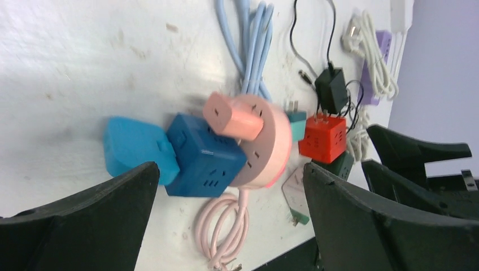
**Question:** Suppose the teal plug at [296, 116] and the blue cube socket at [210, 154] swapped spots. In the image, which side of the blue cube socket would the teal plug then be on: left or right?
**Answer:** left

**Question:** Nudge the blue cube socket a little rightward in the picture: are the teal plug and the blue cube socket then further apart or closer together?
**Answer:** closer together

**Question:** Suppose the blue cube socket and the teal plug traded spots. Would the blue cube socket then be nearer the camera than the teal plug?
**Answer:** no

